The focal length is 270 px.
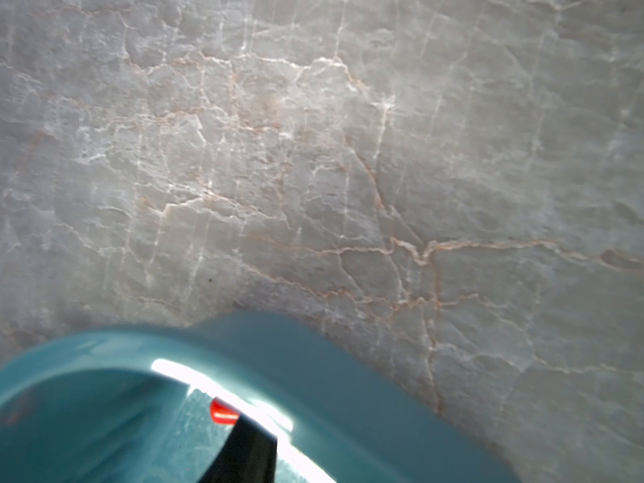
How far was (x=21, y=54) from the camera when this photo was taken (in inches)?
4.73

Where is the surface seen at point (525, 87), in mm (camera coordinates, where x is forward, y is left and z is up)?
(94, -67, 48)

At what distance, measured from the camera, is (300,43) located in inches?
4.06

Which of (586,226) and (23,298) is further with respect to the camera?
(23,298)

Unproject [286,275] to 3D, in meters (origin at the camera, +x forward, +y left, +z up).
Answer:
(0.103, 0.014, -0.012)

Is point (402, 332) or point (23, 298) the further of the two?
point (23, 298)

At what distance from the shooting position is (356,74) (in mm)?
101

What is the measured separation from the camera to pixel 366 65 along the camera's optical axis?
10.0 centimetres

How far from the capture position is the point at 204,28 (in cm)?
10.8

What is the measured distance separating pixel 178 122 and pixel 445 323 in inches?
4.96

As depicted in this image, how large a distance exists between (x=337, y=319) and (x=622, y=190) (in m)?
0.098

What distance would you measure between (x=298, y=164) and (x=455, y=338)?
80 millimetres

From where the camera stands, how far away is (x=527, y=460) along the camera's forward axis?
0.093 meters

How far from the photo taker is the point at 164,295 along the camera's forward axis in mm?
109

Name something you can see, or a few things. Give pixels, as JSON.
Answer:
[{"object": "box", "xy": [292, 355]}]

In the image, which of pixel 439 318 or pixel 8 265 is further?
pixel 8 265

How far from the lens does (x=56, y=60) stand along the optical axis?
4.63 inches
